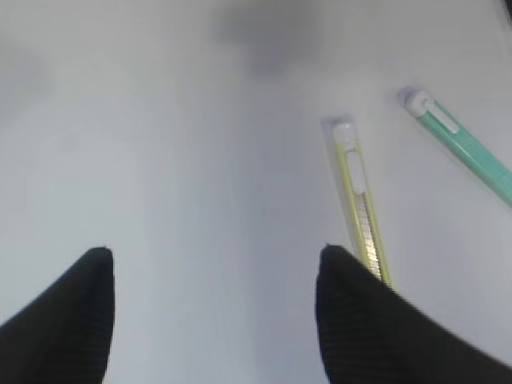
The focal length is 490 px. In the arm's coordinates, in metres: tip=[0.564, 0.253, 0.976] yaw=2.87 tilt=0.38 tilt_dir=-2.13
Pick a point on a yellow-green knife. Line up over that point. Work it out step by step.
Yellow-green knife: at (360, 204)
Where the gripper would land: (176, 199)
Error right in the image ≈ 0.124 m
Error up in the image ≈ -0.003 m
Image right, in the arm's axes = (cos(yaw), sin(yaw)) = (cos(2.87), sin(2.87)) = (-0.963, 0.268)
Image up, in the arm's axes = (-sin(yaw), cos(yaw)) = (-0.268, -0.963)
Move = error right × image right + error up × image up = 0.124 × (-0.963, 0.268) + (-0.003) × (-0.268, -0.963) = (-0.119, 0.036) m
New position = tip + move = (0.564, 0.253) + (-0.119, 0.036) = (0.445, 0.289) m
Length of the move = √((-0.119)² + 0.036²) = 0.124 m
Lined up before the move (within 0.02 m)? 0.124 ≥ 0.02, so no
